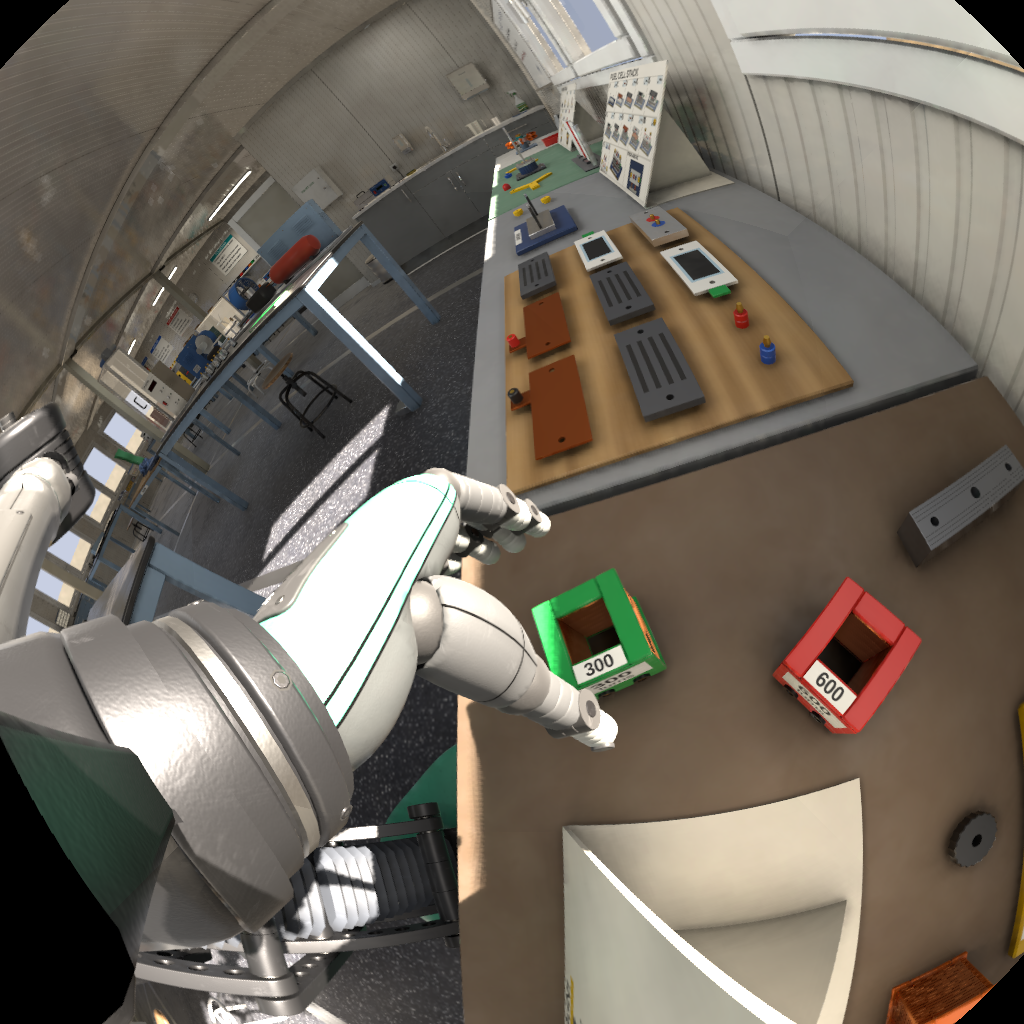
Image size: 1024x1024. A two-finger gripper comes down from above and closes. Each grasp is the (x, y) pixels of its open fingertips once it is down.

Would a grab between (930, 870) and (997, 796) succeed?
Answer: Yes

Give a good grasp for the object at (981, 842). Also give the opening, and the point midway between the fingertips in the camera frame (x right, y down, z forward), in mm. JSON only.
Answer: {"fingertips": [[944, 877], [988, 795]], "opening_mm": 57, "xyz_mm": [273, 195, 67]}

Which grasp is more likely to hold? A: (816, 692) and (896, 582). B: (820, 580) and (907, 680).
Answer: B

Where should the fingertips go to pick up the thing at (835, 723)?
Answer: [[787, 626], [882, 711]]

